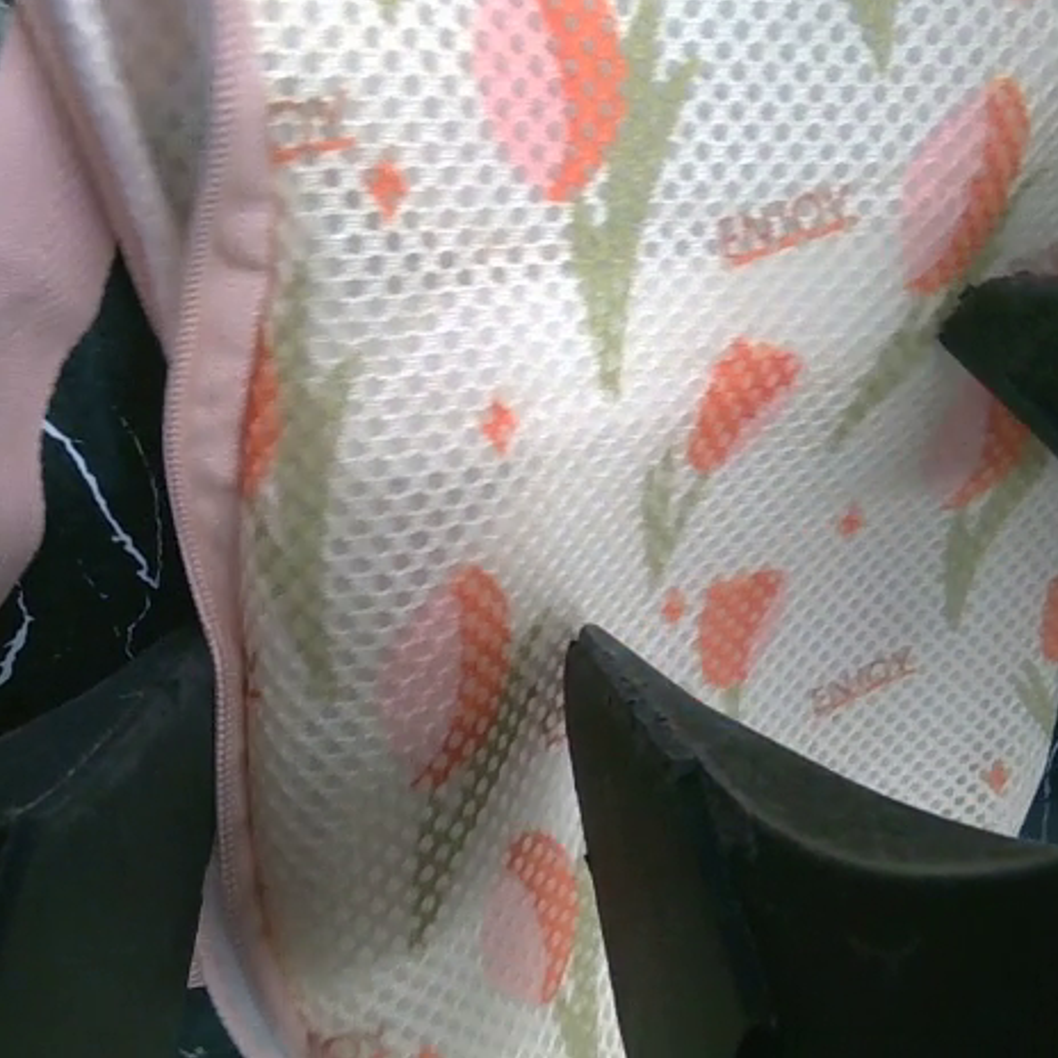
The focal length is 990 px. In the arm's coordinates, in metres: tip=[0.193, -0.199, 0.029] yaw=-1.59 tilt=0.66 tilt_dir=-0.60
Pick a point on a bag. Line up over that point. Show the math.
Bag: pixel (559, 224)
Spot straight below the gripper: (395, 642)
Gap right in the image ≈ 0.015 m
Gap up in the image ≈ 0.061 m
Image right, in the arm's axes = (cos(yaw), sin(yaw)) = (cos(-1.59), sin(-1.59)) = (-0.019, -1.000)
Image up, in the arm's axes = (-sin(yaw), cos(yaw)) = (1.000, -0.019)
Move = gap right × image right + gap up × image up = 0.015 × (-0.019, -1.000) + 0.061 × (1.000, -0.019) = (0.061, -0.016) m
New position = tip + move = (0.193, -0.199) + (0.061, -0.016) = (0.254, -0.215) m
Distance to move = √(0.061² + (-0.016)²) = 0.063 m
Lined up already (within 0.02 m)? 0.063 ≥ 0.02, so no
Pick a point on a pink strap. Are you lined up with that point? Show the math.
Pink strap: pixel (35, 242)
Spot straight below the gripper: (395, 642)
Gap right in the image ≈ -0.044 m
Gap up in the image ≈ 0.059 m
Image right, in the arm's axes = (cos(yaw), sin(yaw)) = (cos(-1.59), sin(-1.59)) = (-0.019, -1.000)
Image up, in the arm's axes = (-sin(yaw), cos(yaw)) = (1.000, -0.019)
Move = gap right × image right + gap up × image up = -0.044 × (-0.019, -1.000) + 0.059 × (1.000, -0.019) = (0.060, 0.043) m
New position = tip + move = (0.193, -0.199) + (0.060, 0.043) = (0.253, -0.156) m
Distance to move = √(0.060² + 0.043²) = 0.074 m
Lined up (within 0.02 m)? 0.074 ≥ 0.02, so no
